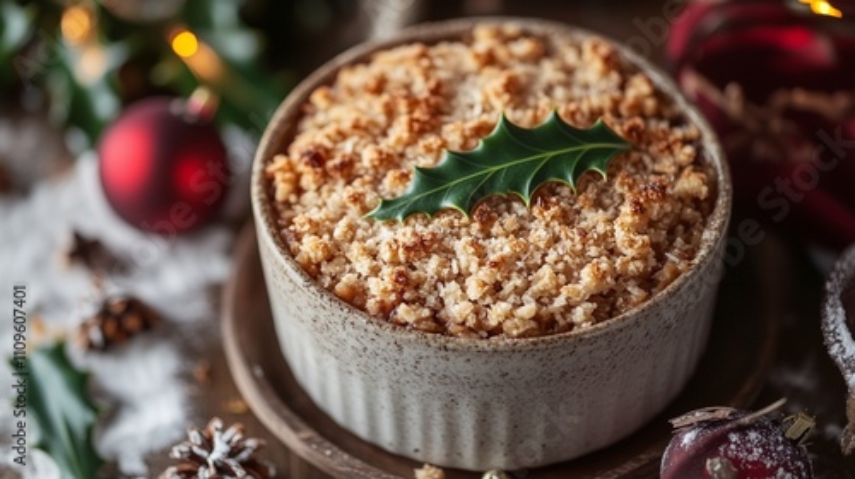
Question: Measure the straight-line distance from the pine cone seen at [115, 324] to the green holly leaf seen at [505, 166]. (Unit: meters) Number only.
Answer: 0.14

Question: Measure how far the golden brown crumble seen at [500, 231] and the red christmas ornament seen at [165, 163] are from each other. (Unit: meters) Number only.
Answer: 0.13

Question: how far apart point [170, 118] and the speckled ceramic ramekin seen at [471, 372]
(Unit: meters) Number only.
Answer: 0.15

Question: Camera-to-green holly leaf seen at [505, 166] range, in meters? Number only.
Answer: 0.47

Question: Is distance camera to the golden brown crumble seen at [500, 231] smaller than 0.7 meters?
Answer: yes

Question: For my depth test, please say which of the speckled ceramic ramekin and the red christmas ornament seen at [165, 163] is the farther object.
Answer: red christmas ornament

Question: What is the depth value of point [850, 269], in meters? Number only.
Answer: 0.49

